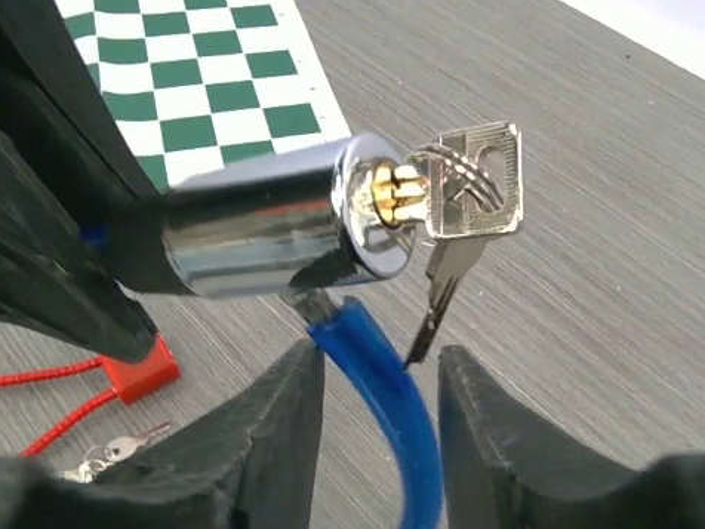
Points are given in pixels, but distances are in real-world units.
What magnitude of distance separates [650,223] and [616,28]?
0.26 meters

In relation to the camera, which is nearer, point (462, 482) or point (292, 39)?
point (462, 482)

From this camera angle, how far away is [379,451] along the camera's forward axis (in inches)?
12.39

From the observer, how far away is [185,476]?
0.07m

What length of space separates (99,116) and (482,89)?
433 mm

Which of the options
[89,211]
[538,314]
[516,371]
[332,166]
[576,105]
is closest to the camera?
[332,166]

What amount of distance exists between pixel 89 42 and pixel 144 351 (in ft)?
1.48

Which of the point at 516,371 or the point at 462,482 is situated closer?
the point at 462,482

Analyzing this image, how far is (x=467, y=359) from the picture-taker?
0.13 meters

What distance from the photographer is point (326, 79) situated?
51.4cm

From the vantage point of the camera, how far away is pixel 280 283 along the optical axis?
0.11 meters

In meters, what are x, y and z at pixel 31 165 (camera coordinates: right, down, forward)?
(-0.062, -0.019, 0.129)

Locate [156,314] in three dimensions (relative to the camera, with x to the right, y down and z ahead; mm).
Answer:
(-109, 28, 362)

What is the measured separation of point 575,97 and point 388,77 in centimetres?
15.4

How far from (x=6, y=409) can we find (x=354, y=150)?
290 millimetres

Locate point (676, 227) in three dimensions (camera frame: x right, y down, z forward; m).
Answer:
(0.222, -0.026, 0.427)

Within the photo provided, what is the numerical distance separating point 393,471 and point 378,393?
0.19m

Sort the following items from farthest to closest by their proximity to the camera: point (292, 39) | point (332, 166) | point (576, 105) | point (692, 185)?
point (292, 39) > point (576, 105) > point (692, 185) > point (332, 166)

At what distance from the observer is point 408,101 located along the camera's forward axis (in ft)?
1.65

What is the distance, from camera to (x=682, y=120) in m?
0.51

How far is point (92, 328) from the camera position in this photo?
0.14 meters

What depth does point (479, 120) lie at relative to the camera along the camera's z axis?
492mm
